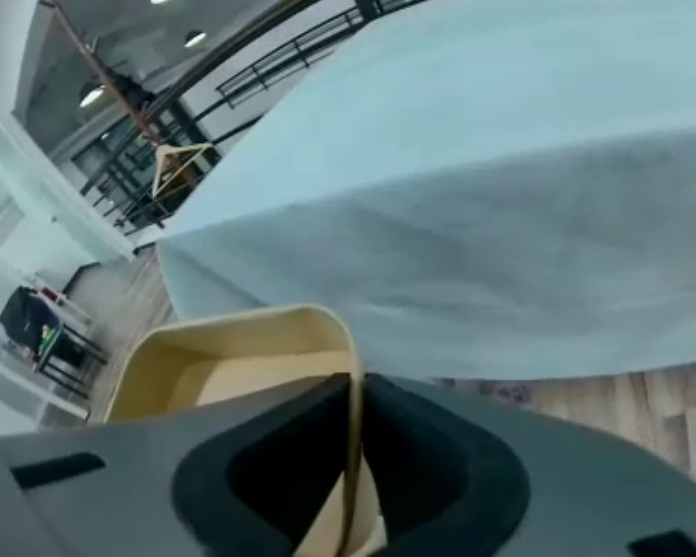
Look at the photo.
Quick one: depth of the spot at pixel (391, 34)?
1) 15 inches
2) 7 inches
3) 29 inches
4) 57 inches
1) 15 inches
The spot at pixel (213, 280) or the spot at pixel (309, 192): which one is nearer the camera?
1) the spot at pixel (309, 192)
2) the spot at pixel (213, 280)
1) the spot at pixel (309, 192)
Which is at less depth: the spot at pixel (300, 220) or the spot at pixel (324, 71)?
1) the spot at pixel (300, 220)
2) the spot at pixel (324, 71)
1) the spot at pixel (300, 220)
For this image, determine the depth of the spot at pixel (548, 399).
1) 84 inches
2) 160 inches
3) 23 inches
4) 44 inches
3) 23 inches
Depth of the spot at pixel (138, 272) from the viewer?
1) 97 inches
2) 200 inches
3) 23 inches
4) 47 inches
1) 97 inches
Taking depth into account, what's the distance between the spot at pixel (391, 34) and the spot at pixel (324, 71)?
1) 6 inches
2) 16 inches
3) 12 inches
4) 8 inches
1) 6 inches
